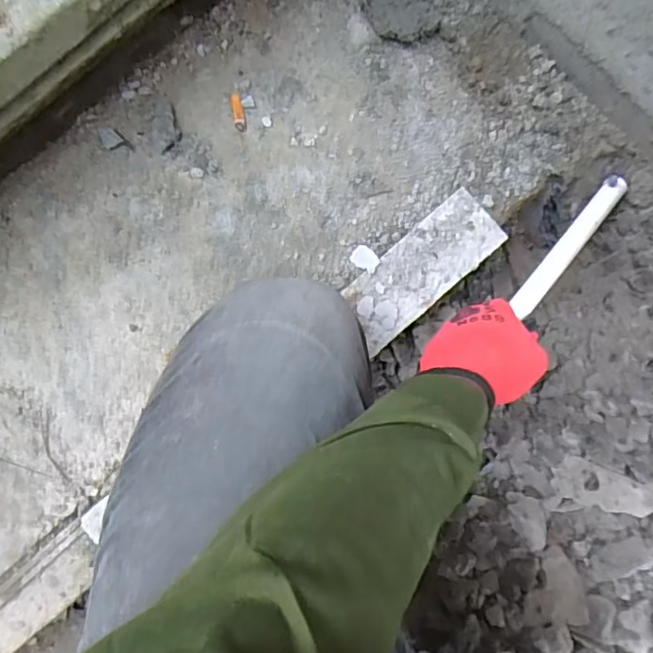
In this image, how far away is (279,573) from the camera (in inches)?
8.43

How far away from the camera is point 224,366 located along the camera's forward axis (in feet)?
1.133

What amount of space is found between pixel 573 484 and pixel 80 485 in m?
0.491

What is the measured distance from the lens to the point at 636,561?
0.574m

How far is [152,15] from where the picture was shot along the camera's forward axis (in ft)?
1.574

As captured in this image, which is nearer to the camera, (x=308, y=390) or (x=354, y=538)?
(x=354, y=538)

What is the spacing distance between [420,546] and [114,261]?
38.1cm

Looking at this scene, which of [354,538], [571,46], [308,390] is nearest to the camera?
[354,538]

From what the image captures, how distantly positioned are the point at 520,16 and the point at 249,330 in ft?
1.282

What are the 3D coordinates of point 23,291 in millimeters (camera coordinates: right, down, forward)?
(-283, -33, 521)

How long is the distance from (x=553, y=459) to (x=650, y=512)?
10.7 cm

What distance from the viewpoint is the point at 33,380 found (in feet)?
1.678

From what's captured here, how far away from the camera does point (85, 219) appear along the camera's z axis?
1.733 feet

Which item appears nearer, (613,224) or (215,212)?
(215,212)

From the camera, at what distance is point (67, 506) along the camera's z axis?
0.500 m

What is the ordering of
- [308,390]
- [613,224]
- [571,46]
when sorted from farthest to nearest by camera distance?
[613,224]
[571,46]
[308,390]

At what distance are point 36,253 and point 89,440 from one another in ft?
0.602

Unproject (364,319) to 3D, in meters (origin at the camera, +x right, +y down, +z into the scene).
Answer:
(0.034, -0.006, 0.492)

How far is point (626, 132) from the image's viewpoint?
501mm

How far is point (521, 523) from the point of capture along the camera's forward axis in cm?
59.6

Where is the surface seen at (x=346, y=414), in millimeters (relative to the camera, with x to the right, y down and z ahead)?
(13, 56, 356)

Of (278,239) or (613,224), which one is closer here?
(278,239)

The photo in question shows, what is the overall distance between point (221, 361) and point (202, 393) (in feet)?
0.074
